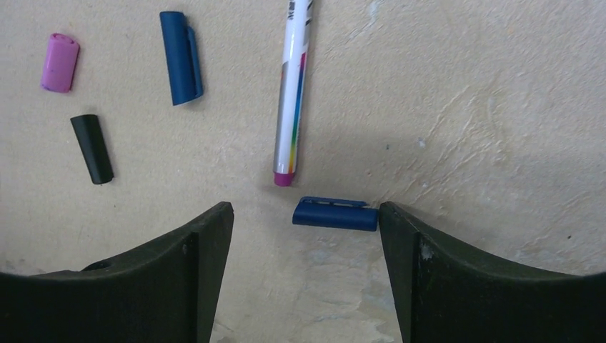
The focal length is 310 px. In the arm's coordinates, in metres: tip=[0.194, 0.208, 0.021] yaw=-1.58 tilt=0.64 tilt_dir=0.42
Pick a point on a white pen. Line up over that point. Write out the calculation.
White pen: at (295, 21)
Spot straight below the gripper: (306, 207)
Error right in the picture ≈ -0.003 m
Error up in the picture ≈ 0.083 m
Picture right, in the arm's axes = (cos(yaw), sin(yaw)) = (cos(-1.58), sin(-1.58)) = (-0.009, -1.000)
Picture up, in the arm's axes = (-sin(yaw), cos(yaw)) = (1.000, -0.009)
Move = error right * picture right + error up * picture up = -0.003 * (-0.009, -1.000) + 0.083 * (1.000, -0.009) = (0.083, 0.002) m
Goal = tip + move = (0.194, 0.208) + (0.083, 0.002) = (0.277, 0.210) m
Distance to move = sqrt(0.083^2 + 0.002^2) = 0.083 m
Lined up before the move (within 0.02 m)? 0.083 >= 0.02, so no
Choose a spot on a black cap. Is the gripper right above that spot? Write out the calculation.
Black cap: at (85, 123)
Spot straight below the gripper: (306, 207)
Error right in the picture ≈ -0.129 m
Error up in the picture ≈ 0.037 m
Picture right, in the arm's axes = (cos(yaw), sin(yaw)) = (cos(-1.58), sin(-1.58)) = (-0.009, -1.000)
Picture up, in the arm's axes = (-sin(yaw), cos(yaw)) = (1.000, -0.009)
Move = error right * picture right + error up * picture up = -0.129 * (-0.009, -1.000) + 0.037 * (1.000, -0.009) = (0.038, 0.129) m
Goal = tip + move = (0.194, 0.208) + (0.038, 0.129) = (0.232, 0.337) m
Distance to move = sqrt(0.038^2 + 0.129^2) = 0.134 m
Lined up (within 0.02 m)? 0.134 >= 0.02, so no
